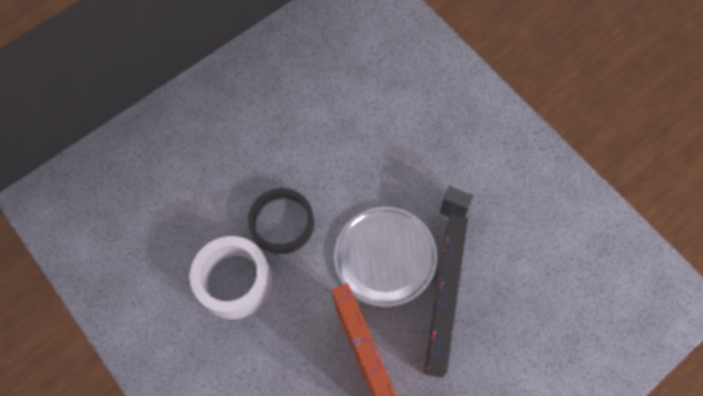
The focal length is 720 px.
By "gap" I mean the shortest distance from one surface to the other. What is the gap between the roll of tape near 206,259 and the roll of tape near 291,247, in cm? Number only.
0.9
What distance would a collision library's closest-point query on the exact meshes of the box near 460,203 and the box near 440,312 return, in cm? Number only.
1.4
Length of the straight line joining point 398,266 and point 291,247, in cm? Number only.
15.1
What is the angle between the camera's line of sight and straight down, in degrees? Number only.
21
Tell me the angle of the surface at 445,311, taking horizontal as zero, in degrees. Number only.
1
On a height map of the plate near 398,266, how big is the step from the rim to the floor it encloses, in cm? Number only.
0.9
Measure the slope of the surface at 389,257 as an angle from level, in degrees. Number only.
0
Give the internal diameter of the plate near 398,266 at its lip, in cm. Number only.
13.6
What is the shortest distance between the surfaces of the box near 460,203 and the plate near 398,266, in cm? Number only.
3.0
